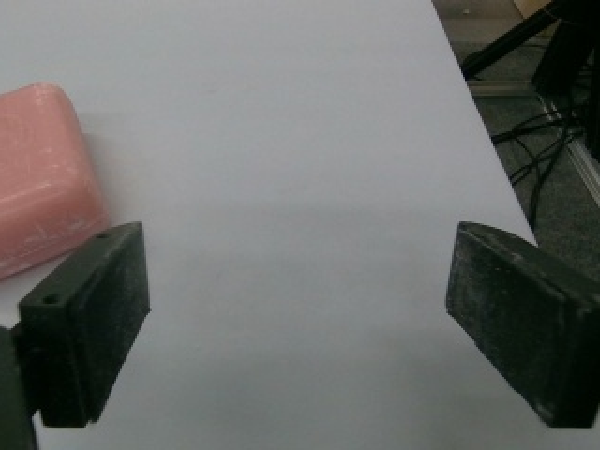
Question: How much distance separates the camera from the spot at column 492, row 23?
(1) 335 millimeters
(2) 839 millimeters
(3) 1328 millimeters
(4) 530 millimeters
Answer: (3)

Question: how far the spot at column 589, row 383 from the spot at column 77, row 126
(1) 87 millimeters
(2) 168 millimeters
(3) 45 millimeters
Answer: (2)

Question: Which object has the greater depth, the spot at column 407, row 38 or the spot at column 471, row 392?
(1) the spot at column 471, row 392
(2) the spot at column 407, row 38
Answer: (2)

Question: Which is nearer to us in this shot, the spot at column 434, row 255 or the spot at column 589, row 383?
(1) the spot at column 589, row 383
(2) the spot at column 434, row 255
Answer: (1)

